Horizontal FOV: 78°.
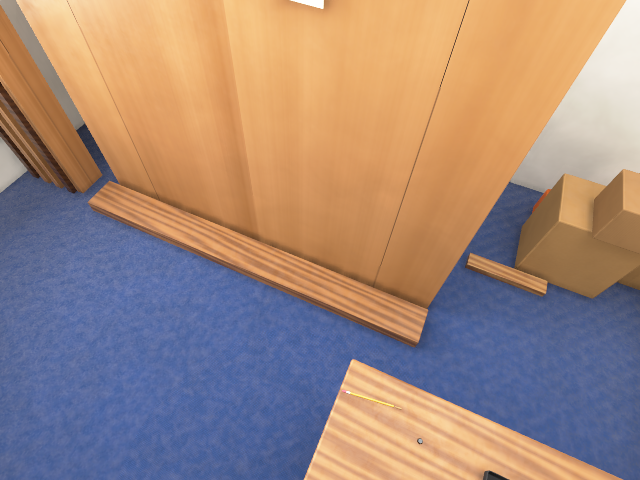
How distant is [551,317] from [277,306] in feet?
5.51

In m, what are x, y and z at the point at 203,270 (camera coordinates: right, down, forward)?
(-0.739, 0.194, 2.492)

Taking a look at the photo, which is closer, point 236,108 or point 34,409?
point 236,108

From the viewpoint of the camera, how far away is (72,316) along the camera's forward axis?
2287 millimetres

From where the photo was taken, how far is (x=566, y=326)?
238.0cm

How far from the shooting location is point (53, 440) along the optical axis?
75.95 inches

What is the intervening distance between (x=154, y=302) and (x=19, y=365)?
2.420ft

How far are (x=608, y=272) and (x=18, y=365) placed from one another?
333.3cm

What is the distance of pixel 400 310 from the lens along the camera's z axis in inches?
90.39

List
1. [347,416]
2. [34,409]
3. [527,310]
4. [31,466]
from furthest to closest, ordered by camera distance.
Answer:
[527,310], [34,409], [31,466], [347,416]

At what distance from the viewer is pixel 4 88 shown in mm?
2118

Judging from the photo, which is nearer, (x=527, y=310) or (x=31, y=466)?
(x=31, y=466)

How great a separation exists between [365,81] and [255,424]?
5.570ft

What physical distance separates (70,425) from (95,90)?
1.73m

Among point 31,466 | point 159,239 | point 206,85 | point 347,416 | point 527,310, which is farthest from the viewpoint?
point 159,239

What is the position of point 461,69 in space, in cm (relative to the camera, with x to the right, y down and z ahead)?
(43.5, -52.5, 120.8)

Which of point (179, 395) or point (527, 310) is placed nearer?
point (179, 395)

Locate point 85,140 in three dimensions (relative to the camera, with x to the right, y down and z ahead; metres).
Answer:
(-1.849, -0.785, 3.096)

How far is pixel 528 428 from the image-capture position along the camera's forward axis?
2.05 meters

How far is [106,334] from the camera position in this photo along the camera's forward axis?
223.5cm

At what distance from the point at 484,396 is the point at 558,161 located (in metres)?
1.71

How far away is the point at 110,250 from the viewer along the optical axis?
8.351 feet

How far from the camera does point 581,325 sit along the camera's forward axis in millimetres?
2388
